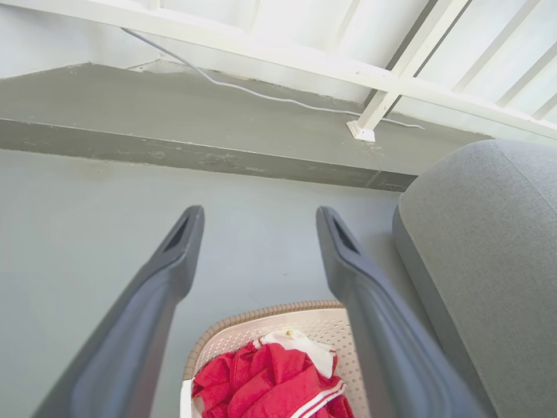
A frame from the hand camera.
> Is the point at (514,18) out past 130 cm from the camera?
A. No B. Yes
A.
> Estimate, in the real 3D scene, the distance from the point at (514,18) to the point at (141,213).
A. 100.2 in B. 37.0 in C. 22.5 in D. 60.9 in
B.
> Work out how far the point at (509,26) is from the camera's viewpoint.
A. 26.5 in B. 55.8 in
A.
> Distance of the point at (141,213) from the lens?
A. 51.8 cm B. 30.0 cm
A.
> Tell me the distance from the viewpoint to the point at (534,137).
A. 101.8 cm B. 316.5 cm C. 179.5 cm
A.
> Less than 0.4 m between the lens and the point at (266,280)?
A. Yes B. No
B.
